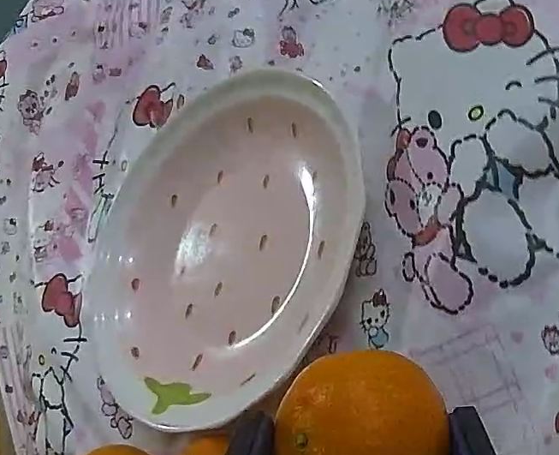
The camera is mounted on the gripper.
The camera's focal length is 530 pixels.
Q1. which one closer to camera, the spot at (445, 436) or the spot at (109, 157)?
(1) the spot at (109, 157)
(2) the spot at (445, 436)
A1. 2

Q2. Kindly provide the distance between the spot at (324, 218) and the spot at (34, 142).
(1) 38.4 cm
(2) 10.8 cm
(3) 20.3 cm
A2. 1

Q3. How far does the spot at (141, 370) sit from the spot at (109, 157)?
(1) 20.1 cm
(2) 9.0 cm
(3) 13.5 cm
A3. 1

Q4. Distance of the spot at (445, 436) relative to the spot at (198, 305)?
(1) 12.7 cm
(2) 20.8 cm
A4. 2

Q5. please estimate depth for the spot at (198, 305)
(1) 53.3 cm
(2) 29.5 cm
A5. 2

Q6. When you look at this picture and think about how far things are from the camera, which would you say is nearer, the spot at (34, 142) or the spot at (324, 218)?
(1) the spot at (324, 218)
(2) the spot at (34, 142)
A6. 1

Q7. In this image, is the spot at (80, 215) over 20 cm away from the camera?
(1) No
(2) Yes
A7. 2

